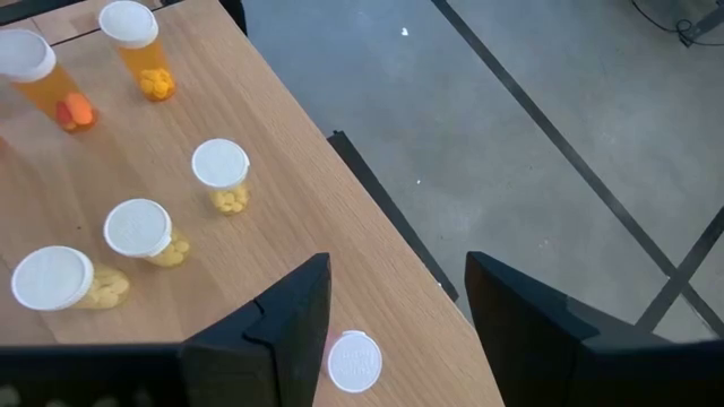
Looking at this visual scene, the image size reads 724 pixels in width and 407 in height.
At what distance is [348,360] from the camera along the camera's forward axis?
0.558 feet

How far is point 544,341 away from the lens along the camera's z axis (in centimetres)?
6.7

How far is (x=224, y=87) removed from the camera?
261mm

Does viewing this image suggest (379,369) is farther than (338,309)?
No

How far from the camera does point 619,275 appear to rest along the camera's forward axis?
5.010 ft

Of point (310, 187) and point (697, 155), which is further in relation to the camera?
point (697, 155)

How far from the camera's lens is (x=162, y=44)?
0.26m

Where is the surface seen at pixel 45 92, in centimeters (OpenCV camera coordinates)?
(-17.1, -5.9, 19.2)

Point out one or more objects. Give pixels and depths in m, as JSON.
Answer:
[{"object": "white cap", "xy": [353, 362], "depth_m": 0.170}]

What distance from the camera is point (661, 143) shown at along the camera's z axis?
73.05 inches

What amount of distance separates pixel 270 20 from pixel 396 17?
0.55 m

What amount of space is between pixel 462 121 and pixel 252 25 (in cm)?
93.2

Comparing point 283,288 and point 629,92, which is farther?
point 629,92

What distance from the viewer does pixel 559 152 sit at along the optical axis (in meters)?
1.64

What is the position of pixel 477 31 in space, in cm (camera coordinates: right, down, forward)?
(51.9, -82.5, 173.9)

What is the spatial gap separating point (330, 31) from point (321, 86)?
278 mm

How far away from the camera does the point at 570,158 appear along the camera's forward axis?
165.1 centimetres

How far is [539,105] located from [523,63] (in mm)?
230
